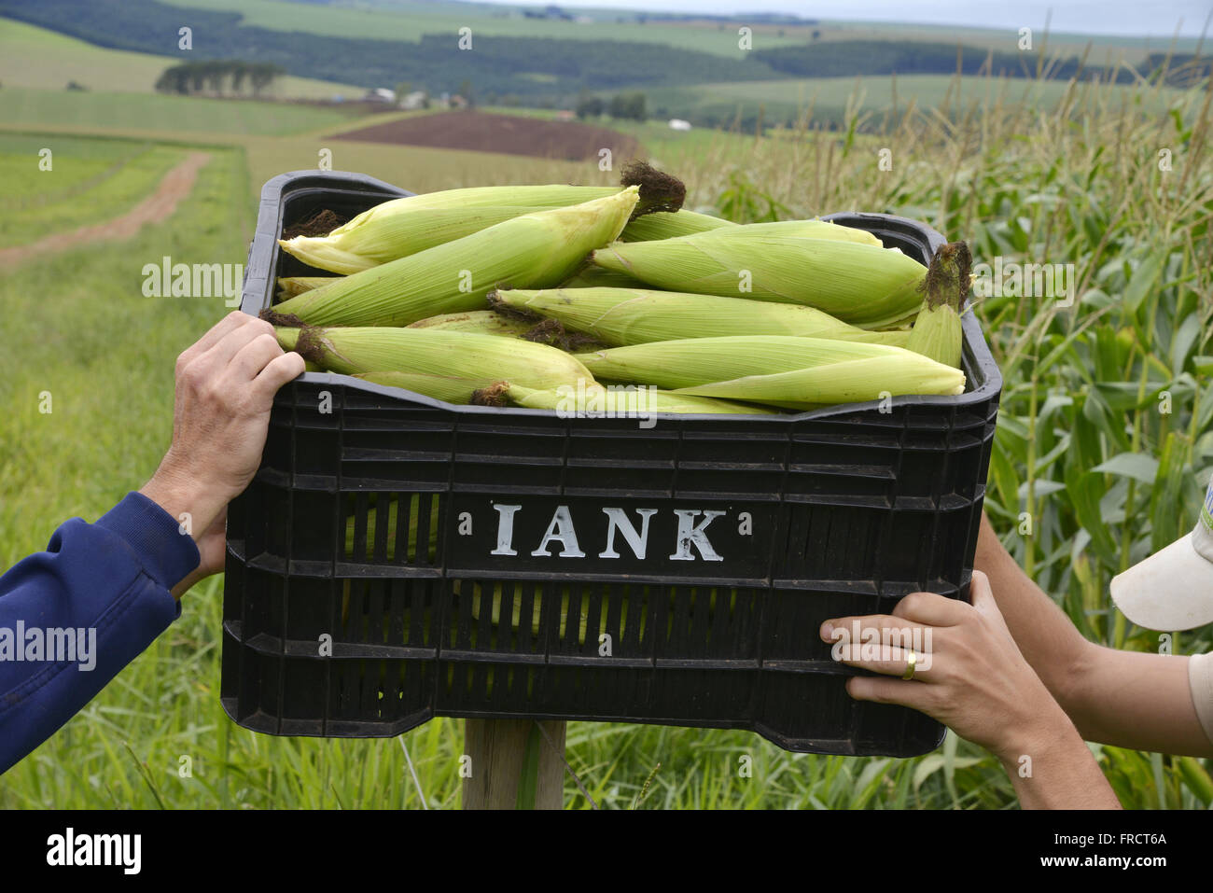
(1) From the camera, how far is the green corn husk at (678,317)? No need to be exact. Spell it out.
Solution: One hundred six centimetres.
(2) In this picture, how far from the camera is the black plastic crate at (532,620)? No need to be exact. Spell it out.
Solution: Ninety-six centimetres.
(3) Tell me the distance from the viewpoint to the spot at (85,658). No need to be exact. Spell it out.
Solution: Ninety-two centimetres.
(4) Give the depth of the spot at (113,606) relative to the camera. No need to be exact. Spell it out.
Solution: Ninety-three centimetres.
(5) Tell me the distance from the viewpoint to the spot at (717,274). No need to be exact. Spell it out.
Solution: One hundred eight centimetres.
